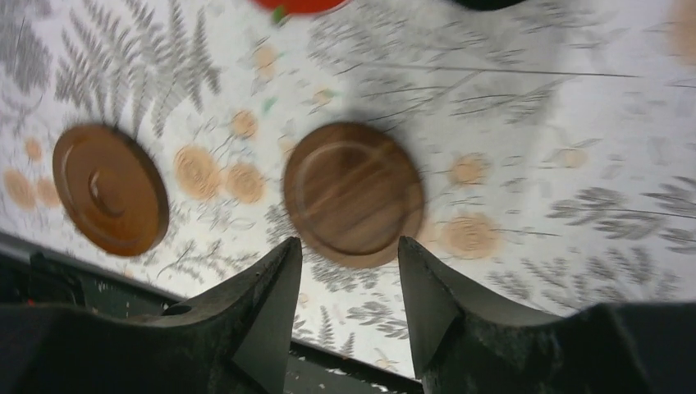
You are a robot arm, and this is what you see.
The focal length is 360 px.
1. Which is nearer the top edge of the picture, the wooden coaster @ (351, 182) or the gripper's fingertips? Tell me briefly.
The wooden coaster @ (351, 182) is closer to the top edge than the gripper's fingertips.
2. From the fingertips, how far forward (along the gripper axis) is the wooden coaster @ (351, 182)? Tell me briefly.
Along the tool axis, the wooden coaster @ (351, 182) sits beyond the tool tip by 5.9 centimeters.
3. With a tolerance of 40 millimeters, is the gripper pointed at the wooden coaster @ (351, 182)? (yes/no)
Yes
